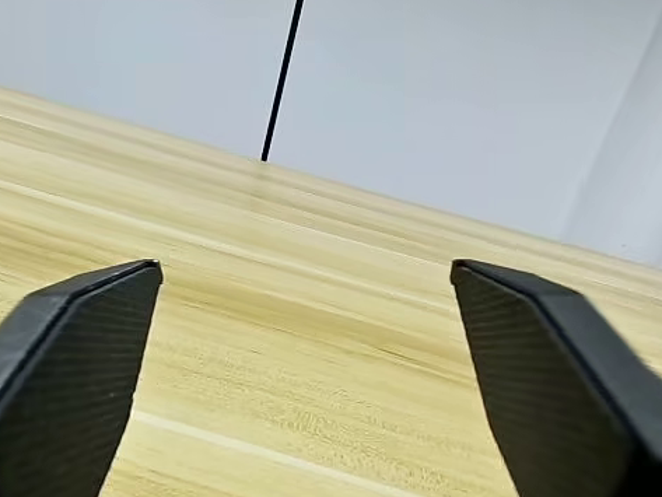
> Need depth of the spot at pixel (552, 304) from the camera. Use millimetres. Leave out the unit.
69
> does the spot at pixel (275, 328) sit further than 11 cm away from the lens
yes
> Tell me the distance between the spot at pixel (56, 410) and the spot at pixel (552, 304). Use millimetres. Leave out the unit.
77
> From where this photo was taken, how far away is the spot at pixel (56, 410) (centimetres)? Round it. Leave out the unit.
6
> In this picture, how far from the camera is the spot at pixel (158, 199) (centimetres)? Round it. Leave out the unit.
45
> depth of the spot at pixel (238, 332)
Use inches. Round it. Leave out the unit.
10
